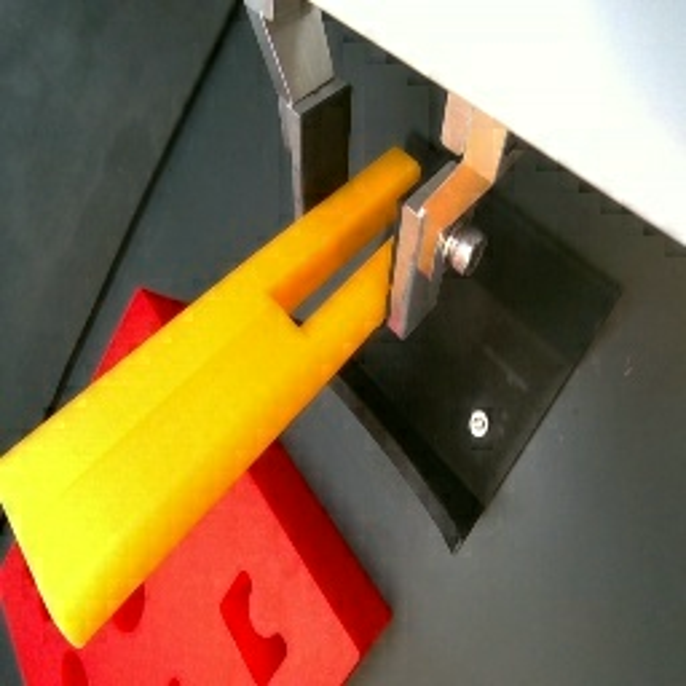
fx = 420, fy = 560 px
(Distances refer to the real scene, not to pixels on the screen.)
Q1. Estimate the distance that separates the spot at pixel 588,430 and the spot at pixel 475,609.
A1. 0.092 m

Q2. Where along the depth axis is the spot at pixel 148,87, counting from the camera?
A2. 0.343 m

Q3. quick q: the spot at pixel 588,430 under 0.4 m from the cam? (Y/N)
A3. Y

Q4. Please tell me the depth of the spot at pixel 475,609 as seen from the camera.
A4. 0.225 m

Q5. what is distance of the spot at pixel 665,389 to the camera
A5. 0.198 m

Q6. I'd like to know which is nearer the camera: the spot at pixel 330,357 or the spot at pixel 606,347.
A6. The spot at pixel 330,357

